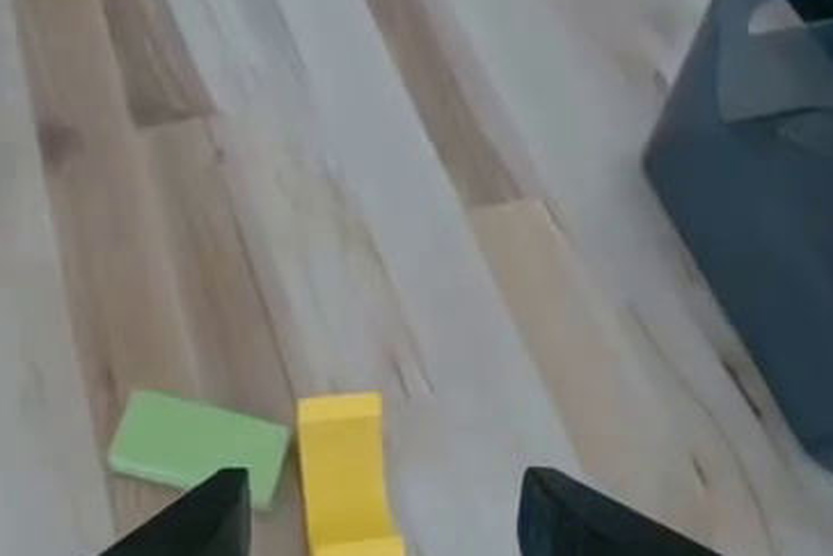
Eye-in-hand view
Left or right: which way must the jaws travel to line up with the green block located at <184, 440>? left
How far does the TCP still need to travel forward to reach the level of the yellow block located at <358, 545> in centimeters? Just the number. 10.9
How far forward must the end effector still travel before its fingertips come level with the green block located at <184, 440> in centimeters? Just the number. 14.7
Is the pointing axis of your fingers within 5 centimetres of the yellow block located at <358, 545>? no
